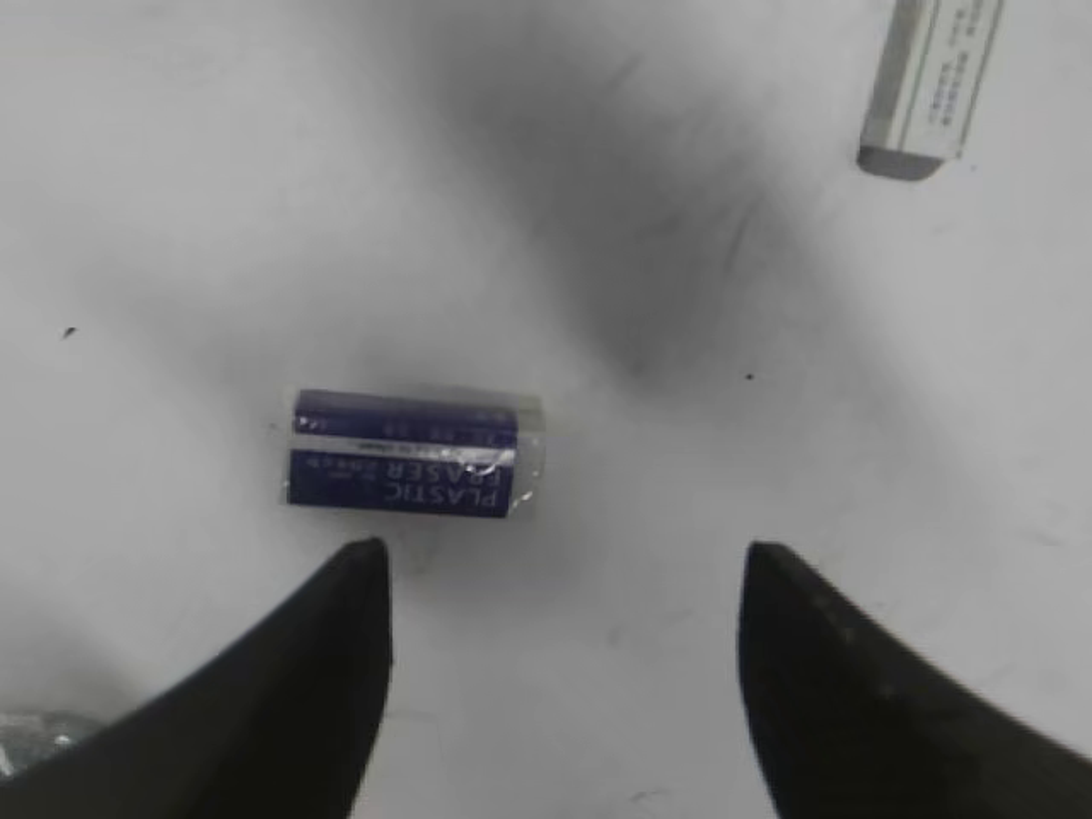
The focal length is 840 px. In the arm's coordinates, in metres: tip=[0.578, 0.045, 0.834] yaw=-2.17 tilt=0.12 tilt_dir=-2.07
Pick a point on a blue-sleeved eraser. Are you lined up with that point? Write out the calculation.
Blue-sleeved eraser: at (406, 454)
Spot straight below the gripper: (527, 440)
Offset right in the image: about -0.024 m
Offset up in the image: about 0.002 m
Image right, in the arm's axes = (cos(yaw), sin(yaw)) = (cos(-2.17), sin(-2.17)) = (-0.564, -0.826)
Image up, in the arm's axes = (-sin(yaw), cos(yaw)) = (0.826, -0.564)
Move = offset right * image right + offset up * image up = -0.024 * (-0.564, -0.826) + 0.002 * (0.826, -0.564) = (0.015, 0.019) m
Goal = tip + move = (0.578, 0.045) + (0.015, 0.019) = (0.593, 0.064) m
Distance to move = sqrt(0.015^2 + 0.019^2) = 0.024 m
Lined up (within 0.02 m)? 0.024 >= 0.02, so no
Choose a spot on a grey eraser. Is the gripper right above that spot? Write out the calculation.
Grey eraser: at (930, 86)
Spot straight below the gripper: (527, 440)
Offset right in the image: about 0.075 m
Offset up in the image: about 0.068 m
Image right, in the arm's axes = (cos(yaw), sin(yaw)) = (cos(-2.17), sin(-2.17)) = (-0.564, -0.826)
Image up, in the arm's axes = (-sin(yaw), cos(yaw)) = (0.826, -0.564)
Move = offset right * image right + offset up * image up = 0.075 * (-0.564, -0.826) + 0.068 * (0.826, -0.564) = (0.014, -0.100) m
Goal = tip + move = (0.578, 0.045) + (0.014, -0.100) = (0.592, -0.055) m
Distance to move = sqrt(0.014^2 + (-0.100)^2) = 0.101 m
Lined up (within 0.02 m)? 0.101 >= 0.02, so no
